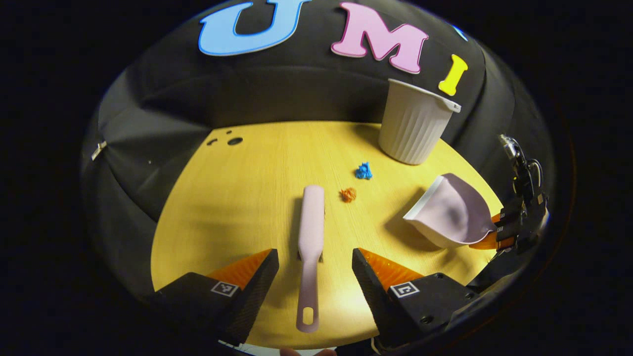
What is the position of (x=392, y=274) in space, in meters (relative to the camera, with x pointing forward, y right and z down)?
(0.085, 0.055, 0.076)

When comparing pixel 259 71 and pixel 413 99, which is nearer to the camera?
pixel 413 99

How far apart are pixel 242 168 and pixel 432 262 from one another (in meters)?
0.39

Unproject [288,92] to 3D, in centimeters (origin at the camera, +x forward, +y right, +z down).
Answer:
(38.7, -8.2, -29.3)

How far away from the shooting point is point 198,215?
205 millimetres

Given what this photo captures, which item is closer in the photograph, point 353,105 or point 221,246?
point 221,246

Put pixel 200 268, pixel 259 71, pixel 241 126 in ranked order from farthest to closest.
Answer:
1. pixel 241 126
2. pixel 259 71
3. pixel 200 268

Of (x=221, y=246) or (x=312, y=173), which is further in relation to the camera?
(x=312, y=173)

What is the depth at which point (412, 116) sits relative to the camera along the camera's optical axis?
0.26 meters

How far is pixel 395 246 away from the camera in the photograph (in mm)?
191

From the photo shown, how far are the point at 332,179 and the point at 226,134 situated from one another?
0.35m

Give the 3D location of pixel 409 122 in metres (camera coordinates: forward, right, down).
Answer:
(0.272, 0.197, -0.141)

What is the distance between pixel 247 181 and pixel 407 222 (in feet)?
0.94

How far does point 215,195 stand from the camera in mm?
237

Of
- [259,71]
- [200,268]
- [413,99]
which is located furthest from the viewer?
[259,71]

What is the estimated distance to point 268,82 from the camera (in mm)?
345

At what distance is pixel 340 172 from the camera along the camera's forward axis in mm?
298

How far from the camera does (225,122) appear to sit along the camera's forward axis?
1.365 ft

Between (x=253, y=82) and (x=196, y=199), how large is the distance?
1.196 ft

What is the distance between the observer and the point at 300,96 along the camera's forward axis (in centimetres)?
40.7

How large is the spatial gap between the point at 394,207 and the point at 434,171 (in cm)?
20.9

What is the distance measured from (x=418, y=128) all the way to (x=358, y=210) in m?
0.23

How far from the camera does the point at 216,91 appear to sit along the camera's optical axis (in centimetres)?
31.5
